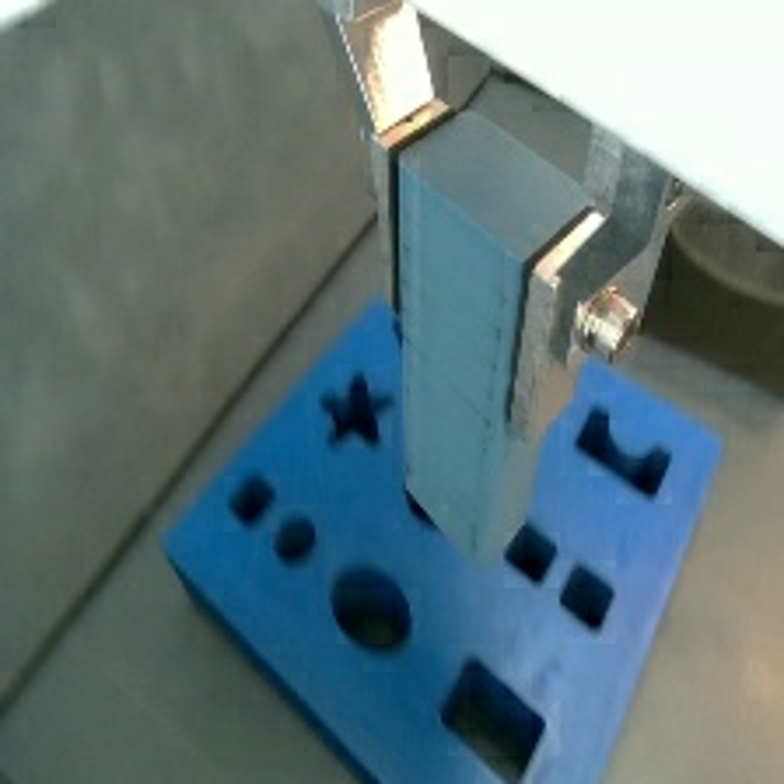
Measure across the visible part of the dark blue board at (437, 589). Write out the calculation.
Actual span ≈ 23.8 cm
Edge pixels: (199, 501), (642, 665)
Span in the image = sqrt((642 - 199)^2 + (665 - 501)^2) = 472 px
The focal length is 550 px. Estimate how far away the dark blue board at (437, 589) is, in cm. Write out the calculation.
Depth = focal length * actual span / span in the image = 550 * 23.8 / 472 = 27.7 cm
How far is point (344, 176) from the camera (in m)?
0.48
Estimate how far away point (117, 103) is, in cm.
35.3
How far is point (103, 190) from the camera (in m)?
0.34
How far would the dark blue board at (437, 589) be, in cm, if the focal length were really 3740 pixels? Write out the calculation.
Depth = focal length * actual span / span in the image = 3740 * 23.8 / 472 = 188.6 cm
